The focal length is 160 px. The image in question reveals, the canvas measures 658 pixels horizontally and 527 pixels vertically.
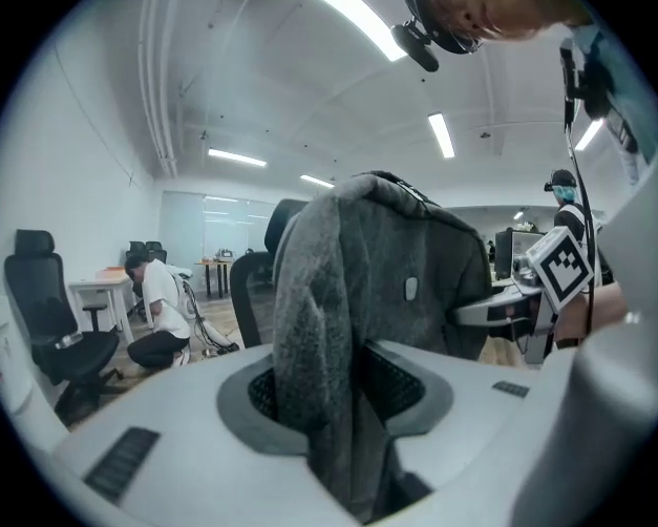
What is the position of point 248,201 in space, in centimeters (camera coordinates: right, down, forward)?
(-209.2, -161.8, 372.6)

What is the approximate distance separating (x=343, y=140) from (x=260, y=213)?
2.792m

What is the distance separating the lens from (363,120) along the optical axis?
2.519 meters

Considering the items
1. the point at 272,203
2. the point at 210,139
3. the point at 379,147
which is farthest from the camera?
the point at 272,203

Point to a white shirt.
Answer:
(165, 319)

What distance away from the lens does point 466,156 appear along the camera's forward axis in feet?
8.076

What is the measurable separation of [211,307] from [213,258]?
96.5 centimetres

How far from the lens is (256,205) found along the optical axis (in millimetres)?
3878

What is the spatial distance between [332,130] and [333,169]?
1.700 meters

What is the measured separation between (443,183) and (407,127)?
1.517 m

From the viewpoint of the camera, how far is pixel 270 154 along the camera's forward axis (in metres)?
3.551

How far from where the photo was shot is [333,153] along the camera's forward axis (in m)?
3.819

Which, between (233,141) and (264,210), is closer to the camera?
(233,141)

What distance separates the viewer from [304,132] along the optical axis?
2.962 meters

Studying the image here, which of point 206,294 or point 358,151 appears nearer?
point 206,294

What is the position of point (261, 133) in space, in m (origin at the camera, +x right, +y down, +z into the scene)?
(-1.516, -2.906, 2.844)

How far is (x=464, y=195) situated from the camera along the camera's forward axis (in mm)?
2765

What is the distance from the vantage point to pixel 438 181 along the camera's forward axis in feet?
10.201
